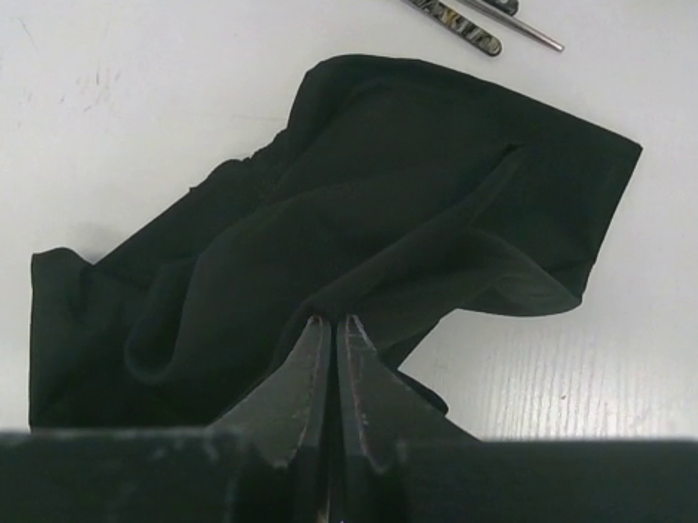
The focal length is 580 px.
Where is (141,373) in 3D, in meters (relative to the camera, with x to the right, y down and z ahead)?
(-0.142, 0.077, 0.393)

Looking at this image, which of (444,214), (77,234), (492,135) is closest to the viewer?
(444,214)

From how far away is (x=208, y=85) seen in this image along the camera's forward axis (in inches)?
19.25

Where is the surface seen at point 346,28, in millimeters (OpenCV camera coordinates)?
(-2, -190, 472)

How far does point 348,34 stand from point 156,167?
0.193 m

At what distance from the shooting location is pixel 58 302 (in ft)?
1.328

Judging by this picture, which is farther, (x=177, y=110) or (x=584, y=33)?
(x=177, y=110)

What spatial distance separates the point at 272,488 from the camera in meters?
0.043

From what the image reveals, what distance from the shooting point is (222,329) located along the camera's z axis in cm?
38.2

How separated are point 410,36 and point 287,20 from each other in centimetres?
10.7

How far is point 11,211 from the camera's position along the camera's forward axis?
1.667 ft

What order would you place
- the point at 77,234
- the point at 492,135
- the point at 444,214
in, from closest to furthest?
the point at 444,214, the point at 492,135, the point at 77,234

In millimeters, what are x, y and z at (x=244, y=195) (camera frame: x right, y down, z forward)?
(-82, -52, 455)

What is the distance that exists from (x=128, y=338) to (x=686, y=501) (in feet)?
1.357

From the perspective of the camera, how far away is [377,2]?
470mm

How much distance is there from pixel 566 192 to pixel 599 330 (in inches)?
3.84

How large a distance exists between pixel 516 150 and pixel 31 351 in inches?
14.51

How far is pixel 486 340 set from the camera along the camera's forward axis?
0.407 meters

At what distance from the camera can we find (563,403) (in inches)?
15.37

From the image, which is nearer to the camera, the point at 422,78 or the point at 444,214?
the point at 444,214

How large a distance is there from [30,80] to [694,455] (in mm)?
614

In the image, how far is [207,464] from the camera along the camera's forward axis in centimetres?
3.3

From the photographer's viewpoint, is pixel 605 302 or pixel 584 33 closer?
pixel 605 302
